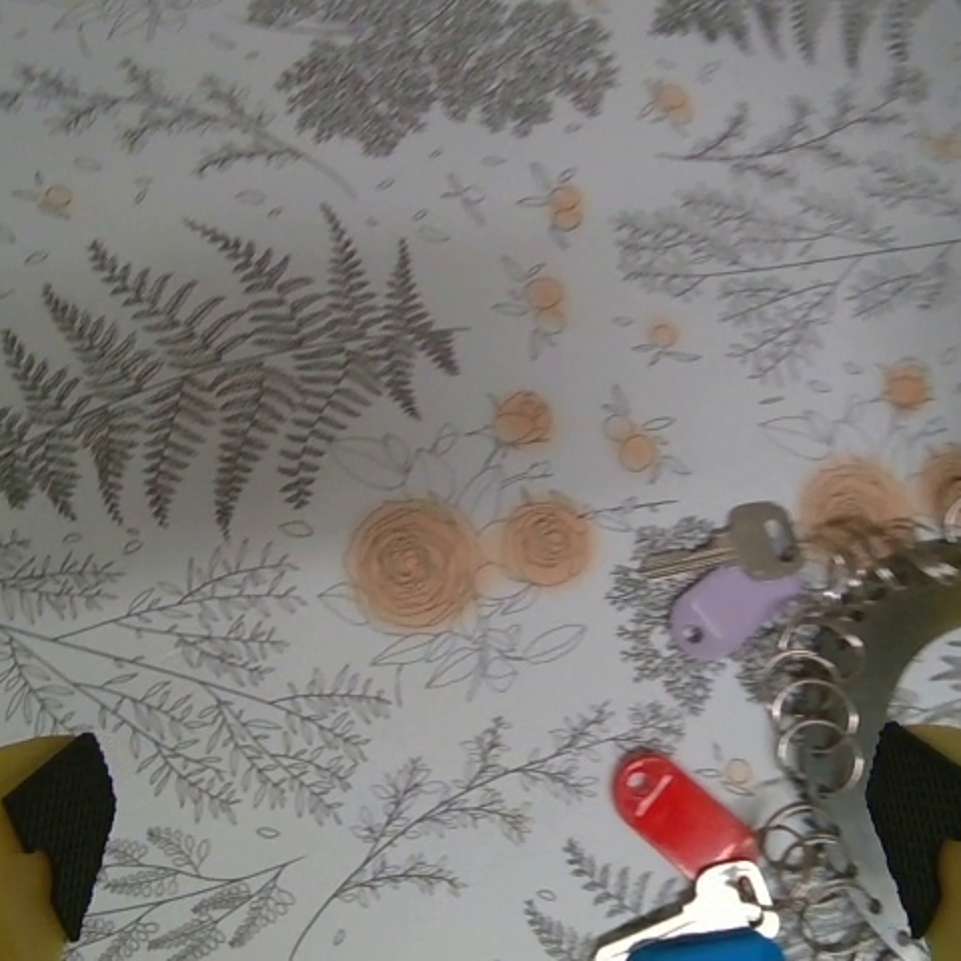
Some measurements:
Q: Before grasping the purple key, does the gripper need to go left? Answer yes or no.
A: no
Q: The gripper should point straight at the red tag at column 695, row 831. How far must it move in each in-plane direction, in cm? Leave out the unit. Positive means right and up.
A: +6.3, -12.0
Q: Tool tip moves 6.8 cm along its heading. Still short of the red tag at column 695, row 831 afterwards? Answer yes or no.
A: yes
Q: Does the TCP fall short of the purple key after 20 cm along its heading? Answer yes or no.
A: no
